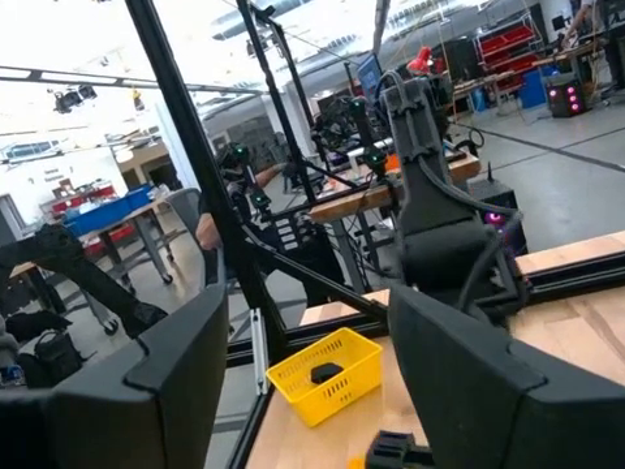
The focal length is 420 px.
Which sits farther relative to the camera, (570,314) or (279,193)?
(279,193)

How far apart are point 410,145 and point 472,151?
6.066ft

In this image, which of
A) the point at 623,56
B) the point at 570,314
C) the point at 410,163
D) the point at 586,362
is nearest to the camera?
the point at 410,163

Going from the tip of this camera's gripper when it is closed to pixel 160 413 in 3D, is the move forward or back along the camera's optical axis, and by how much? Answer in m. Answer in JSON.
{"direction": "back", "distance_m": 0.051}

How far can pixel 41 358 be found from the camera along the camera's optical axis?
3.166 metres

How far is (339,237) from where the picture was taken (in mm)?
2074

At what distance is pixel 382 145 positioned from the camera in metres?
2.031

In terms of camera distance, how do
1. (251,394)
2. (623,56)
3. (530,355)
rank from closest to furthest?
(530,355) < (251,394) < (623,56)

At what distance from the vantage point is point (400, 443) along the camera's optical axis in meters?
0.374

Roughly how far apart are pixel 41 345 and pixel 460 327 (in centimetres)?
390.4

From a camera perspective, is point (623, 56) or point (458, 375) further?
point (623, 56)

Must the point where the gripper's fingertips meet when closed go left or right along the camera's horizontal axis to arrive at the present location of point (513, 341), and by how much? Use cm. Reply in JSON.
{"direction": "right", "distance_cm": 3.4}

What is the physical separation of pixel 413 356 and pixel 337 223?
6.421 ft

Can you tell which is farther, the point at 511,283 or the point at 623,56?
the point at 623,56

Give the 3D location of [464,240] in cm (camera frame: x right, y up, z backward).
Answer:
(11.5, -0.4, -33.5)

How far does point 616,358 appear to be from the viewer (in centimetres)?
53.6

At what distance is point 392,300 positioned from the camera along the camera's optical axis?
10.7cm

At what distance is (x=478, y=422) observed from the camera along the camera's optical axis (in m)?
0.072

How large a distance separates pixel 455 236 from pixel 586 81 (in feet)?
18.917

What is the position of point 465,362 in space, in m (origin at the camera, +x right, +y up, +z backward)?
(0.026, -0.022, -0.075)

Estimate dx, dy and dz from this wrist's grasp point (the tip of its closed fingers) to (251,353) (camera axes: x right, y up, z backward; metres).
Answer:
(-0.121, -0.216, -0.717)

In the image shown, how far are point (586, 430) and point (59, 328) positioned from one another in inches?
157.94

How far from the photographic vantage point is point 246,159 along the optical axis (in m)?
2.189

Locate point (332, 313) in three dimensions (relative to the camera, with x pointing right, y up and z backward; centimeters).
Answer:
(4.1, -16.7, -91.3)

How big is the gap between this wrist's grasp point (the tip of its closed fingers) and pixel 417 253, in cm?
24.8

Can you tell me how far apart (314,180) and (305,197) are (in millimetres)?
202

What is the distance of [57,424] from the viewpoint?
35mm
